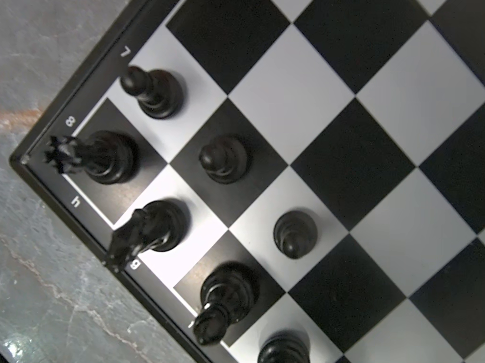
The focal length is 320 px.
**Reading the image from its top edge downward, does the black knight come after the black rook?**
yes

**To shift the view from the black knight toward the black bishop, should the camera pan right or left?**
right

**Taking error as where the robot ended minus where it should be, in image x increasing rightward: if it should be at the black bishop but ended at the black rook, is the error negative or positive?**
negative

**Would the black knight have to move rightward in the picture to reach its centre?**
yes

